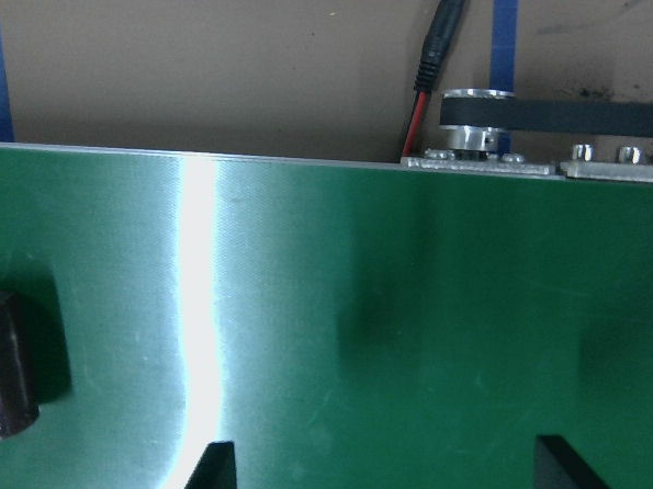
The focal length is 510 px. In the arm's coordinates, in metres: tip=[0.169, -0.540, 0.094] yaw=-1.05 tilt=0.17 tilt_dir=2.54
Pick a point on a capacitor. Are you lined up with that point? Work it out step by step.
Capacitor: at (12, 362)
Going straight down, the gripper lands at: (387, 412)
Gap right in the image ≈ -0.138 m
Gap up in the image ≈ 0.019 m
Image right, in the arm's axes = (cos(yaw), sin(yaw)) = (cos(-1.05), sin(-1.05)) = (0.498, -0.867)
Image up, in the arm's axes = (-sin(yaw), cos(yaw)) = (0.867, 0.498)
Move = gap right × image right + gap up × image up = -0.138 × (0.498, -0.867) + 0.019 × (0.867, 0.498) = (-0.052, 0.129) m
Goal = tip + move = (0.169, -0.540) + (-0.052, 0.129) = (0.117, -0.411) m
Distance to move = √((-0.052)² + 0.129²) = 0.139 m
Lined up (within 0.02 m)? 0.139 ≥ 0.02, so no
